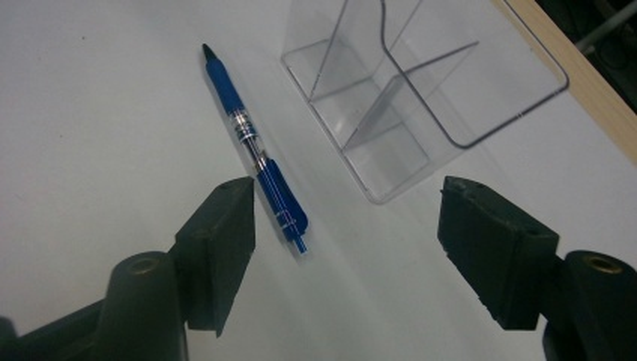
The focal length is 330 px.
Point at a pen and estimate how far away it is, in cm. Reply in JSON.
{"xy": [256, 151], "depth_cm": 19.1}
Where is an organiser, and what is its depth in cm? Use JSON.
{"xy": [419, 97], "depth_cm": 13.2}
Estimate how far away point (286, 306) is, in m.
0.17
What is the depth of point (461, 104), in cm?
17.5
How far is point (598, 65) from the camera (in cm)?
138.2
